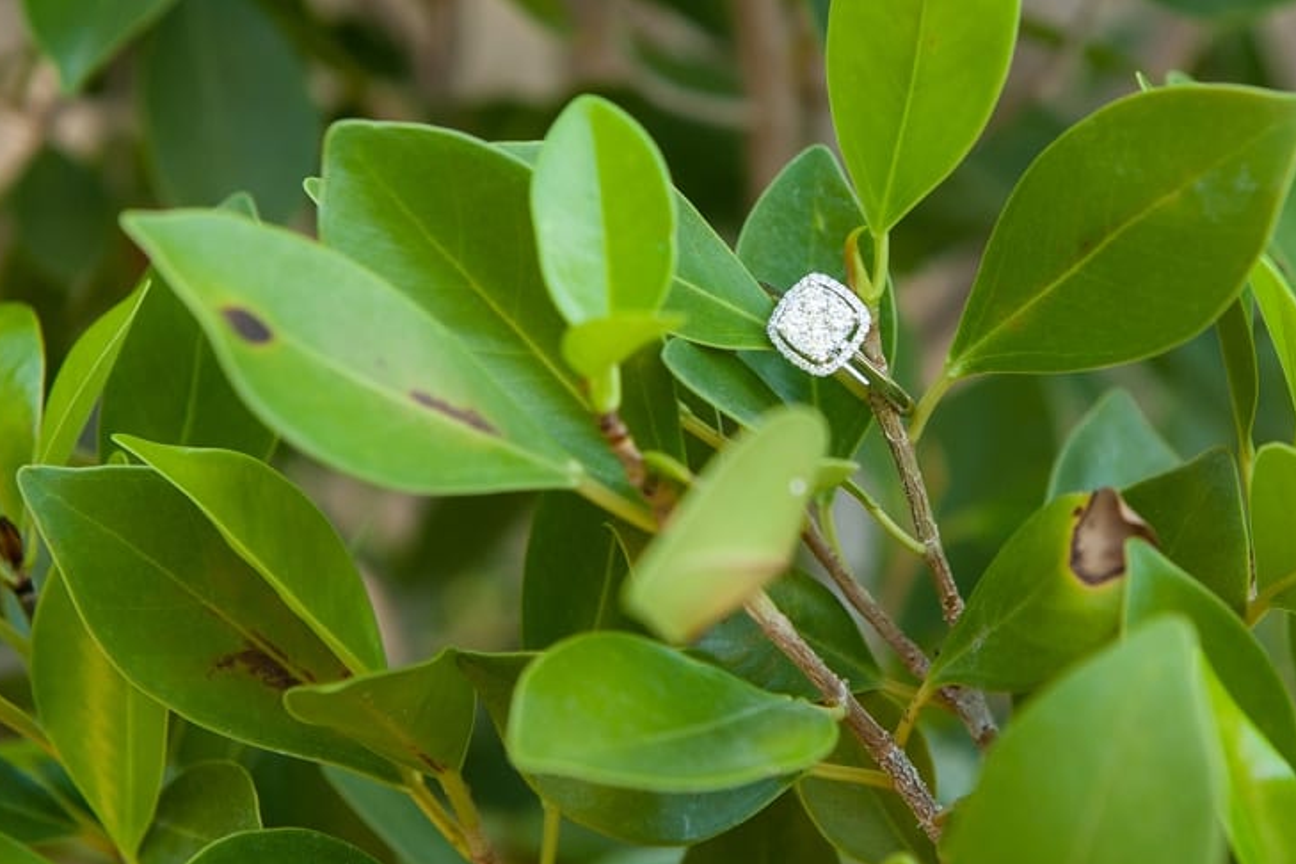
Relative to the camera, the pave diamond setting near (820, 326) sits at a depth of 0.313 m.
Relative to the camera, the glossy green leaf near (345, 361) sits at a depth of 0.262 m.
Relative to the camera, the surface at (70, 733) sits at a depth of 0.347 m.
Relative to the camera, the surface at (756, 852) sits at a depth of 0.364 m.
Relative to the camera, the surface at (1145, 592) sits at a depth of 0.281 m.
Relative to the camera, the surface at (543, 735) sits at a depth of 0.264 m.
